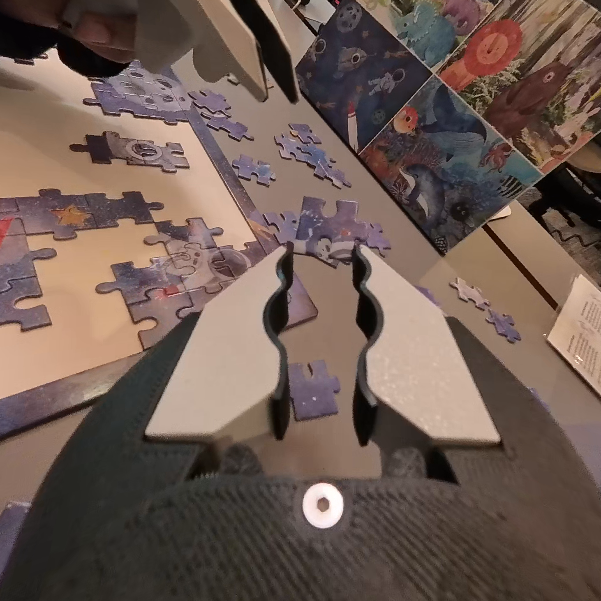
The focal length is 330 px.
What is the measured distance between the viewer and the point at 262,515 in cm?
5.2

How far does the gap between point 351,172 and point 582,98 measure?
209mm

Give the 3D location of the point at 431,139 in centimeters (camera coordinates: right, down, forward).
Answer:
(13.7, -16.8, 32.2)

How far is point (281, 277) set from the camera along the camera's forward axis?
111mm

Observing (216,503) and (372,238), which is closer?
(216,503)

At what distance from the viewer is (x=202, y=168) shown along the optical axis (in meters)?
0.260

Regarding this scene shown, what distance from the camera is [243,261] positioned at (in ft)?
0.744

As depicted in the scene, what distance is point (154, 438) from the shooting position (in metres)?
0.067

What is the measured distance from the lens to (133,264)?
0.196m

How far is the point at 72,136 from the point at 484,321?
0.359 m

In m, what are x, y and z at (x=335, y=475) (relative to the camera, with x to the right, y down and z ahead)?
(0.019, 0.090, 0.178)

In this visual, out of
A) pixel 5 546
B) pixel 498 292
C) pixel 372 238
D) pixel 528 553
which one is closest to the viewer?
pixel 528 553

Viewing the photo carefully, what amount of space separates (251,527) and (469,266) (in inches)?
13.99

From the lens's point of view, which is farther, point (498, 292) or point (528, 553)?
point (498, 292)

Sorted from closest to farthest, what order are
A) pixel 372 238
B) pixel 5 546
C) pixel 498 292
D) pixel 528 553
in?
pixel 528 553 < pixel 5 546 < pixel 372 238 < pixel 498 292

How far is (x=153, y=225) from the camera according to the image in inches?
8.50

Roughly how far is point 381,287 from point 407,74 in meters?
0.337

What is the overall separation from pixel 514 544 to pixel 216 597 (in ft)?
0.132

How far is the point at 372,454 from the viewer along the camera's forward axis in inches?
7.53

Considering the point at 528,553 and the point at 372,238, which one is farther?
the point at 372,238

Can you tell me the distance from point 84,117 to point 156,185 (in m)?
0.075

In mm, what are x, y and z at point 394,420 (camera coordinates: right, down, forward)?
(19, 24, 68)

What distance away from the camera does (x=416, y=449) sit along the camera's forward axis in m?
0.061
